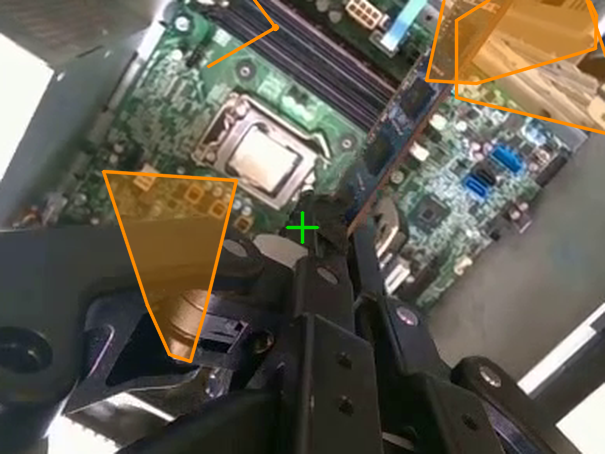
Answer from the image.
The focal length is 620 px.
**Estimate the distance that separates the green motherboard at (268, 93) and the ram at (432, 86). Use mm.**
Roughly 232 mm in a straight line.

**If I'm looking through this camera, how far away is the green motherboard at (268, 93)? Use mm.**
Its depth is about 375 mm.

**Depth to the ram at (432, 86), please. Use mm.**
Looks like 154 mm.

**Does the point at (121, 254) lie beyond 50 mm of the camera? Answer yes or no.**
yes

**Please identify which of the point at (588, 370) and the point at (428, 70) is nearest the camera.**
Closer: the point at (428, 70)

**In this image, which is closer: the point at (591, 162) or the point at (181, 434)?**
The point at (181, 434).

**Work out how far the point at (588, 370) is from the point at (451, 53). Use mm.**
About 179 mm apart.

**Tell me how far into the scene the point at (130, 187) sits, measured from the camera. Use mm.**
Depth: 401 mm.

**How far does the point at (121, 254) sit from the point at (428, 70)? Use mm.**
Straight line: 99 mm.

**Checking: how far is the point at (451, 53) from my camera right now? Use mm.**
The point at (451, 53) sits about 154 mm away.

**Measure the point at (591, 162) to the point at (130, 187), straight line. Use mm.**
Approximately 287 mm.

